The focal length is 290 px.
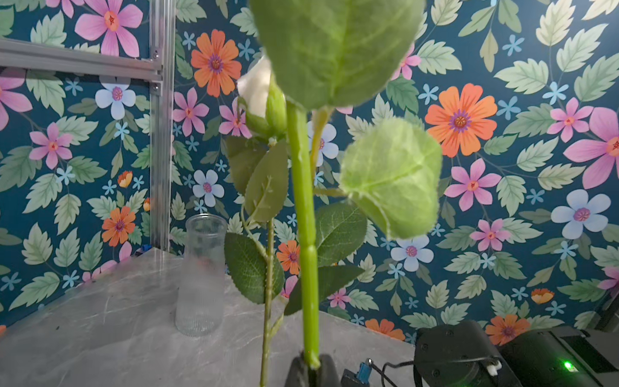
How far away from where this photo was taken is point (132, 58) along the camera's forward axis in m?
0.558

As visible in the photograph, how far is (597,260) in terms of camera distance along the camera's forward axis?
0.518 metres

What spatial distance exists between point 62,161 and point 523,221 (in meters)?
0.850

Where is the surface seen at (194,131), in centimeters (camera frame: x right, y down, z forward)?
(-27.0, -13.3, 68.4)

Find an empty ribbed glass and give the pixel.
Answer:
[202, 273]

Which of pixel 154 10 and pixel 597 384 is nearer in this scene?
pixel 597 384

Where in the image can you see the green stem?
(306, 235)

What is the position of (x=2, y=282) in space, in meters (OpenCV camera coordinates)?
(-0.494, 0.135, 0.462)

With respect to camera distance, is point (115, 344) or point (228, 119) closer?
point (115, 344)

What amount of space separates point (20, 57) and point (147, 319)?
422mm

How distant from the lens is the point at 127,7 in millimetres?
555

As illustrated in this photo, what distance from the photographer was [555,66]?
46.5 cm

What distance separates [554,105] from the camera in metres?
0.478

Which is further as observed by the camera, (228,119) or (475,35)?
(228,119)

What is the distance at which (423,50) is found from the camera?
512 mm

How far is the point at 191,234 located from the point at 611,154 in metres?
0.714

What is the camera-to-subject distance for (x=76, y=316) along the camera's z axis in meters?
0.506

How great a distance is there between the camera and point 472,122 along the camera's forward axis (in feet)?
1.701

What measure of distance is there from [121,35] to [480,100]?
666mm
